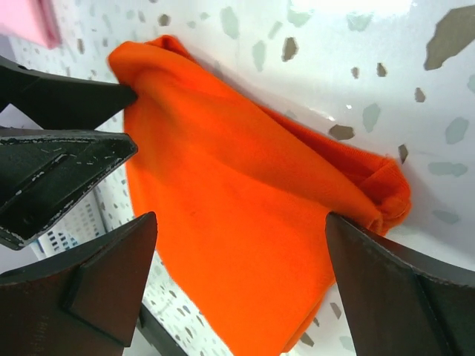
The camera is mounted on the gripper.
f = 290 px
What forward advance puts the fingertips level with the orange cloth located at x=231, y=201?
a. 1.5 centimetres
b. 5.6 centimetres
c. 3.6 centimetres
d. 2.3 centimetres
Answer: c
